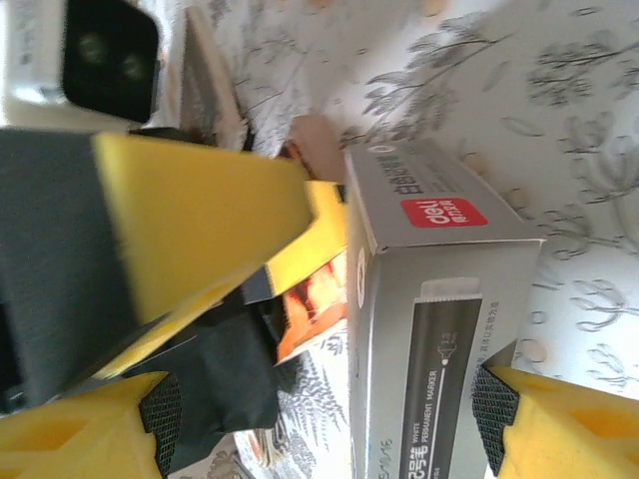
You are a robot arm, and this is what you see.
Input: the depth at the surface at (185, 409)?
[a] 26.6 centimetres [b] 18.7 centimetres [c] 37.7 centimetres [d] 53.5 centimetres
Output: a
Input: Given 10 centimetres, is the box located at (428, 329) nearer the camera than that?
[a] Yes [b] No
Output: a
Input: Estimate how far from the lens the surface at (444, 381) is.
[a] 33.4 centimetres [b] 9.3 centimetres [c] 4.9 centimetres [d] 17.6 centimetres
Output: b
